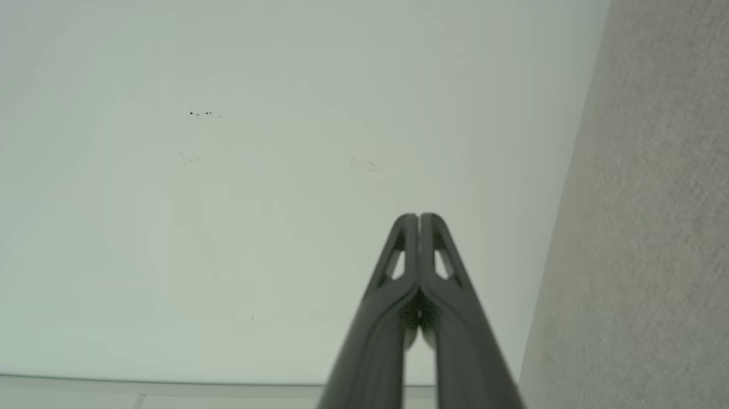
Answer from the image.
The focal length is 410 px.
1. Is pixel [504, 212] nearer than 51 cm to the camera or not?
No
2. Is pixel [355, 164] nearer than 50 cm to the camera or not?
No
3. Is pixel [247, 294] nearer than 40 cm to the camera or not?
No
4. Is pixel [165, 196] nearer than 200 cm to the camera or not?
Yes
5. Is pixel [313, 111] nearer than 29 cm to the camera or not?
No
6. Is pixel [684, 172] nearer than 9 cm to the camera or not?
No
